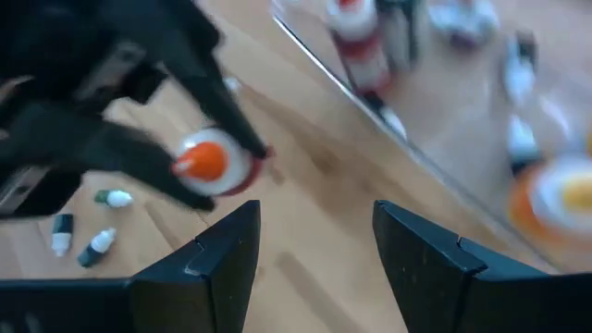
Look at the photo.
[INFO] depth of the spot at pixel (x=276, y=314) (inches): 10
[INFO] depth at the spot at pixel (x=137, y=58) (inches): 5
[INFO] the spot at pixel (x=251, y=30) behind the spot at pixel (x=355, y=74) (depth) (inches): 5
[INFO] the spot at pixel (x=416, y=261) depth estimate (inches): 3
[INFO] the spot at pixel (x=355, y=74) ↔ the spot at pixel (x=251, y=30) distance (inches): 7
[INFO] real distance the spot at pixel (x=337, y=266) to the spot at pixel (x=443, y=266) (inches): 7
